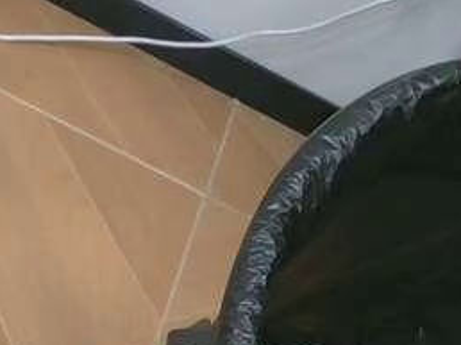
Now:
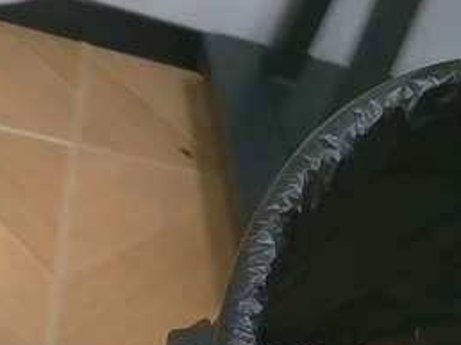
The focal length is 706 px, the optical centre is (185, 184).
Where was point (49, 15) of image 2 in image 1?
[206, 65]
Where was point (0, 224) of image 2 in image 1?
[122, 254]
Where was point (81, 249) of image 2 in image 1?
[189, 297]
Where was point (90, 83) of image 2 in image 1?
[232, 139]
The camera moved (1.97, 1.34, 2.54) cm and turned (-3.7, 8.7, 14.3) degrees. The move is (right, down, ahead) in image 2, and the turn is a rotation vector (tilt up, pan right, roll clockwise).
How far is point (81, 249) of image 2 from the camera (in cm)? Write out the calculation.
Same point in image 1: (189, 297)
Lens distortion: small
Corrected for the turn = (189, 297) rotated by (3.7, -8.7, -14.3) degrees = (105, 261)
Shift in x = 105 - 81 = 24 px
Pixels from centre = 105 - 185 = -80 px
Depth = (focal length * move right - pixels from centre * move ahead) / shift = (706 * 1.97 - (-80) * 2.54) / 24 = (1390.82 - (-203.2)) / 24 = 1594.02 / 24 = 66.4 cm
